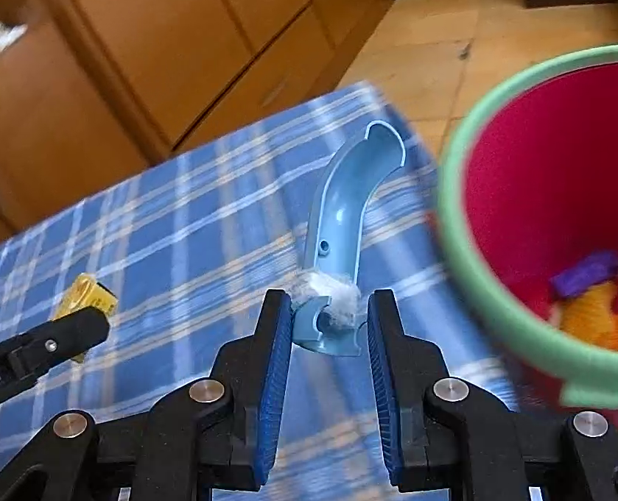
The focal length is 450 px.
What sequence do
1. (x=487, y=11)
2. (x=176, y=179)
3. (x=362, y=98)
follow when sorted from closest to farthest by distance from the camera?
(x=362, y=98) < (x=176, y=179) < (x=487, y=11)

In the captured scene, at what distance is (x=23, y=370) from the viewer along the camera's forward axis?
135 millimetres

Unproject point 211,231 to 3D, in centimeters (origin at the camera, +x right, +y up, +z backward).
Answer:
(-8.0, 1.5, -36.7)

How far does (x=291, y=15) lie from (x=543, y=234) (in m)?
1.21

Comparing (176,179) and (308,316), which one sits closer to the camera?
(308,316)

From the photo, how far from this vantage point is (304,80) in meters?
1.39

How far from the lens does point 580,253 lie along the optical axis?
15.64 inches

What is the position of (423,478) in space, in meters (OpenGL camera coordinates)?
(0.018, -0.039, -0.069)

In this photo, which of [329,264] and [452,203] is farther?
[452,203]

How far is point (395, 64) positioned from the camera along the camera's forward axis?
1565 millimetres

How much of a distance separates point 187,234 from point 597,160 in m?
0.35

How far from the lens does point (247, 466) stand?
0.225ft

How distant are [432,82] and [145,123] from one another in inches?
37.06

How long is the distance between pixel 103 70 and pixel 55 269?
0.58 m

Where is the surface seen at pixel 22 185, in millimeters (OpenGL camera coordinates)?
(-597, 115, -806)

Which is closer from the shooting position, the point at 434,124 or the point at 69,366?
the point at 69,366

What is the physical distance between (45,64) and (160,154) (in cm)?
34.1

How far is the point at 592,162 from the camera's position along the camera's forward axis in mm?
319

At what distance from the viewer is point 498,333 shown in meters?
0.21

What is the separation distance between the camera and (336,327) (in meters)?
0.12

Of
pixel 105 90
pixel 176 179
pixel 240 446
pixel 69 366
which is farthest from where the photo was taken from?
pixel 105 90

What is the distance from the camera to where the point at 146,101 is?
916mm

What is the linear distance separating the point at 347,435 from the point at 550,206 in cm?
26.4
